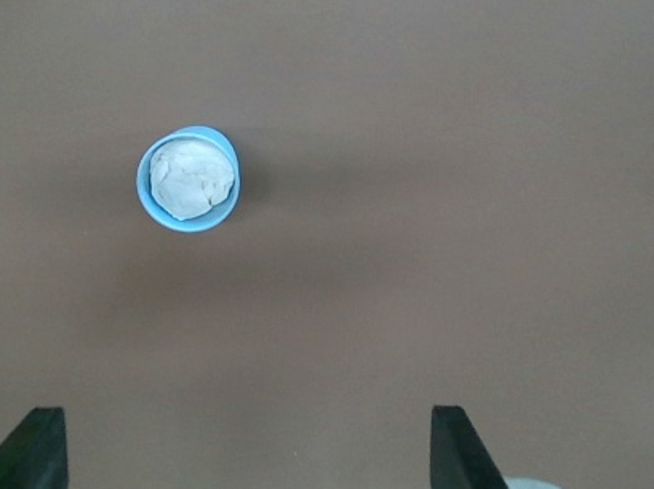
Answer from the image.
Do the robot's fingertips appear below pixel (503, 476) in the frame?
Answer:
no
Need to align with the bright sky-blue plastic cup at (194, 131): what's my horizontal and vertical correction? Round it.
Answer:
left: 7 cm; up: 8 cm
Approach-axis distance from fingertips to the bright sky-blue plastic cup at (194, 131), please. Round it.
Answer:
approximately 35 cm
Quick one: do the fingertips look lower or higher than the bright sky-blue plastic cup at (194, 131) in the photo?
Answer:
lower
